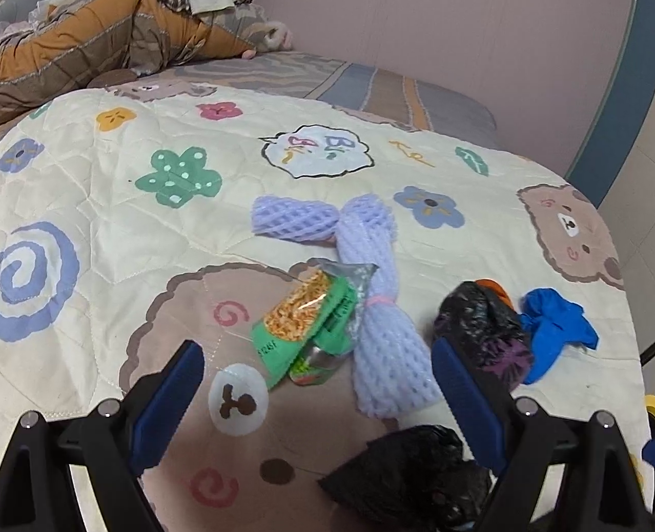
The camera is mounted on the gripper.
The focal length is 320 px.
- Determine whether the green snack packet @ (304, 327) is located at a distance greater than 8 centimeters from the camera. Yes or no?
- Yes
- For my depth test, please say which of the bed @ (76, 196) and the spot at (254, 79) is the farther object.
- The spot at (254, 79).
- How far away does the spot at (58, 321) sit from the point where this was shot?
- It's 16.1 centimeters away.
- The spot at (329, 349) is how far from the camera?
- The depth is 16.2 centimeters.
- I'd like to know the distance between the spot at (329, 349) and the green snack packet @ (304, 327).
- Roughly 1.8 centimeters.
